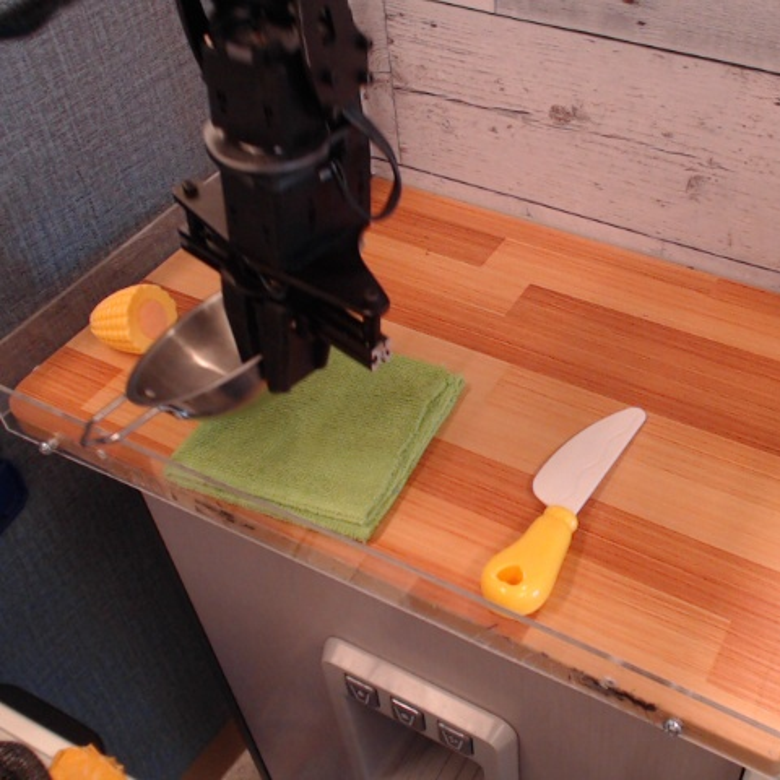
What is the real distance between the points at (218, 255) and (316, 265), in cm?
5.2
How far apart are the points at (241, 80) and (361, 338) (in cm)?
9.5
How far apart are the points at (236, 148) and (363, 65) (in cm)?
4.9
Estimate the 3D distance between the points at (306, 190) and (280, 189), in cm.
1.3
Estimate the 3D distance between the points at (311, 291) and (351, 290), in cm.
1.4
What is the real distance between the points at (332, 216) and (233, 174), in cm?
3.8
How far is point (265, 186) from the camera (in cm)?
32.0
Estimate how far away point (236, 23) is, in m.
0.301
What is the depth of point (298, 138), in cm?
31.4
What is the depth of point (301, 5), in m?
0.274
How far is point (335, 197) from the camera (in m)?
0.346
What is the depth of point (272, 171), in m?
0.311
